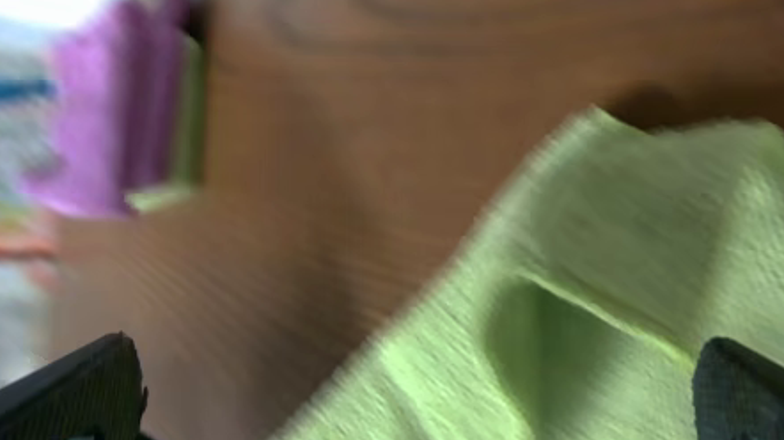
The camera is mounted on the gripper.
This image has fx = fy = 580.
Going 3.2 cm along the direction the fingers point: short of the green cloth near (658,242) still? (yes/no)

yes

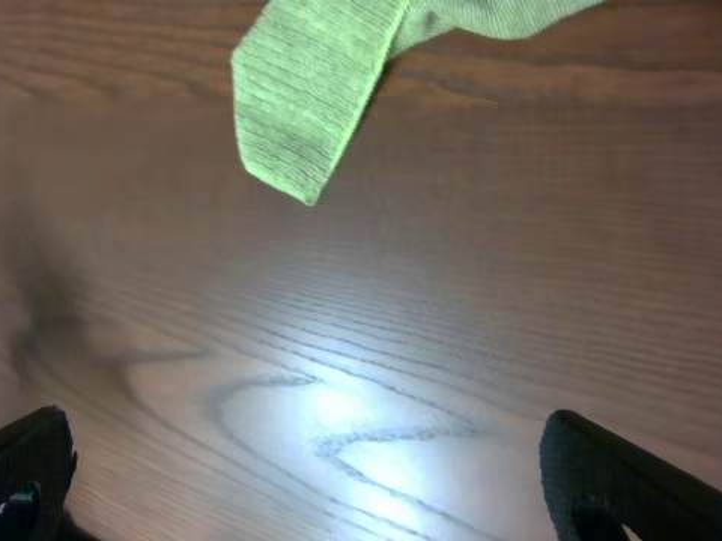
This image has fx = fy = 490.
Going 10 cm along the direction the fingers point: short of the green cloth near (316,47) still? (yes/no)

yes

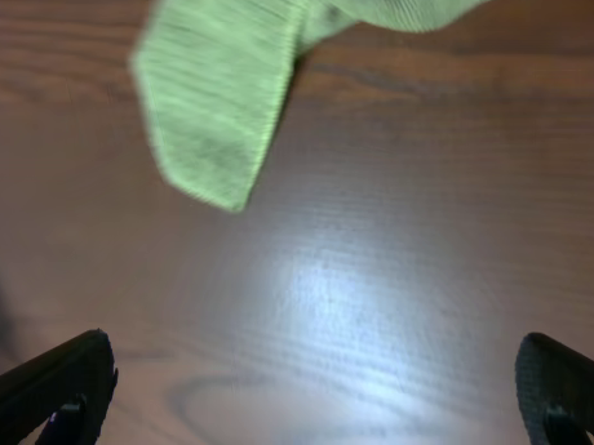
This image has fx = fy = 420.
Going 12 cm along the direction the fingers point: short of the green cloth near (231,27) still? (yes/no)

yes

